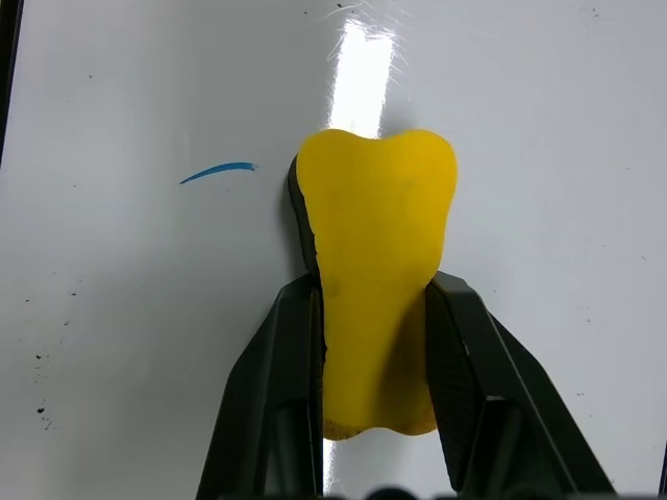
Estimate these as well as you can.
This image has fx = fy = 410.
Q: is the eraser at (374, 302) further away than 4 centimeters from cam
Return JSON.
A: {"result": true}
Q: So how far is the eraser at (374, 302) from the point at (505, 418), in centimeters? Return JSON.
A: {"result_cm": 3.3}
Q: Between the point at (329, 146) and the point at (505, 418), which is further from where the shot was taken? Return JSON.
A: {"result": "point at (329, 146)"}
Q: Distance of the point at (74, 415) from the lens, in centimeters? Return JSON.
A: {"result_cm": 10.3}
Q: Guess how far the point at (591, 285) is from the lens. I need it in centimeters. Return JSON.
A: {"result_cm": 12.9}
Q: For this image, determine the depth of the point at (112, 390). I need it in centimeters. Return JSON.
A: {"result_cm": 10.3}
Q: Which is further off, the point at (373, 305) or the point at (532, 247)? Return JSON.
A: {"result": "point at (532, 247)"}
